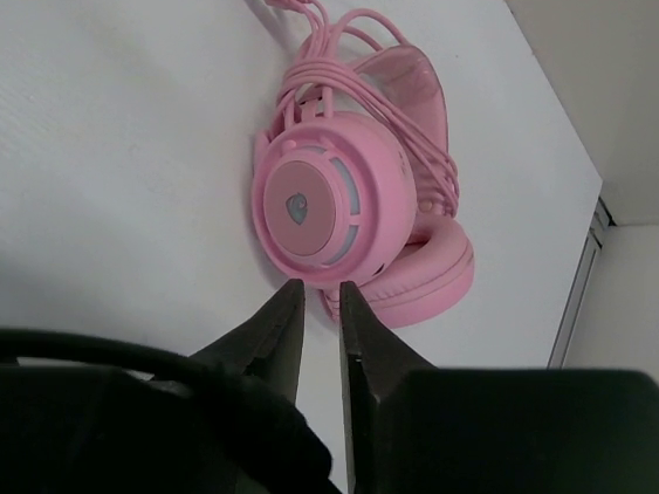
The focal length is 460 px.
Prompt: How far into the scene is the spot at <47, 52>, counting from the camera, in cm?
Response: 23.8 centimetres.

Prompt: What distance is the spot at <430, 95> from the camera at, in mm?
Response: 360 millimetres.

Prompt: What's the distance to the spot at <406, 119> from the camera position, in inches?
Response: 11.9 inches.

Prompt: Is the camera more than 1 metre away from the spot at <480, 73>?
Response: No.

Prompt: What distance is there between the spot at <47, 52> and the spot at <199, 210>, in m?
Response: 0.115 metres.

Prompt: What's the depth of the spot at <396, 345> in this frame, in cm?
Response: 9.3 centimetres.

